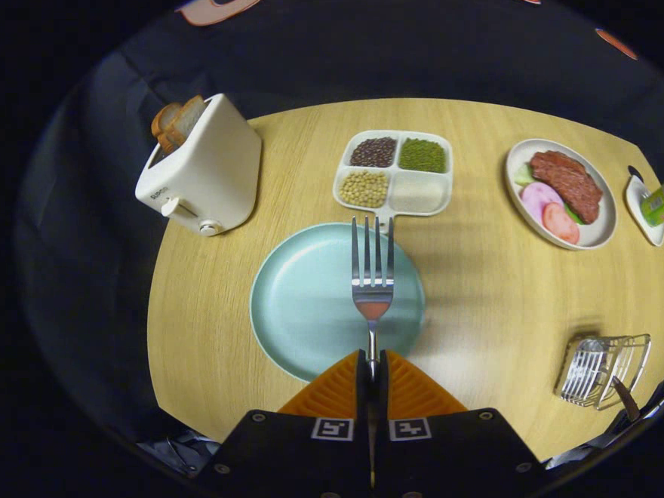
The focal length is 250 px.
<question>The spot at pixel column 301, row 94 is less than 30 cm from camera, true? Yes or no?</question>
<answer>No</answer>
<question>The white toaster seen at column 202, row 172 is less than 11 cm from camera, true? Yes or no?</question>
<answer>No</answer>
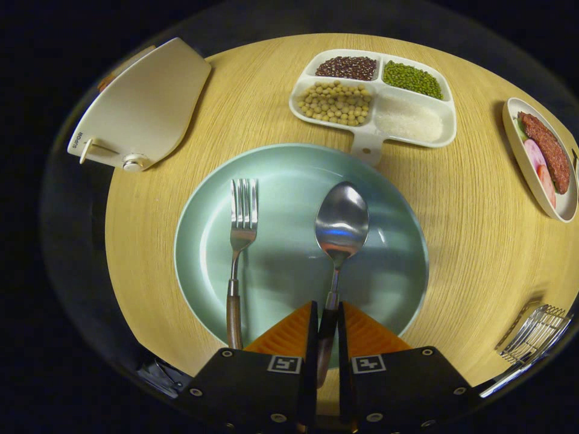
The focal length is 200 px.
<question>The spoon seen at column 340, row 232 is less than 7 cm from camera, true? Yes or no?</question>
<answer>No</answer>
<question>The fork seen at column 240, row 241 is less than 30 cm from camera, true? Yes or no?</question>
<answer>Yes</answer>
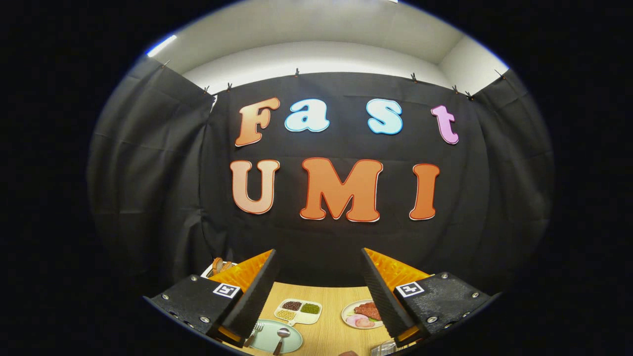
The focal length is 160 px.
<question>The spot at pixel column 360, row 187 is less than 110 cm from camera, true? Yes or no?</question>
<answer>Yes</answer>
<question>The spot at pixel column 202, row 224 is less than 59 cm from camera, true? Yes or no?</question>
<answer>No</answer>
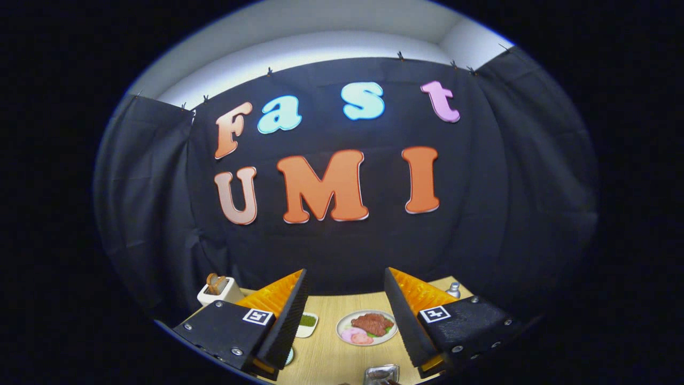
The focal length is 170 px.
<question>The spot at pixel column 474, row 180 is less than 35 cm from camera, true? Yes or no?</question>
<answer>No</answer>
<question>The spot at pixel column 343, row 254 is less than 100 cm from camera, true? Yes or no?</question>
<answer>Yes</answer>
